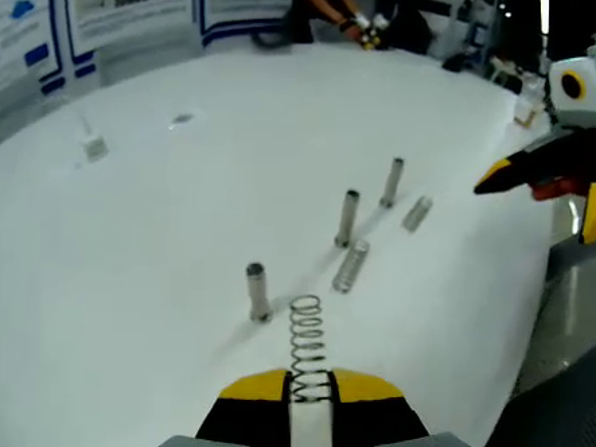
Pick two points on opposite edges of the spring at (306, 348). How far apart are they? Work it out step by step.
True size ≈ 2.3 cm
Edge pixels: (291, 349), (324, 348)
Size in the image = √((324 − 291)² + (349 − 348)²) = 33 px
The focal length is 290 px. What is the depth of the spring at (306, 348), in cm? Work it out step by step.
Distance = focal length × true size ÷ size in the image = 290 × 2.3 ÷ 33 = 20.2 cm
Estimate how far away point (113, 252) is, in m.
0.242
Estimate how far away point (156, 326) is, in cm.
19.6
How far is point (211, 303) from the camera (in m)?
0.216
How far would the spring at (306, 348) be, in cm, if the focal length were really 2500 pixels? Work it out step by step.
Distance = focal length × true size ÷ size in the image = 2500 × 2.3 ÷ 33 = 174.2 cm
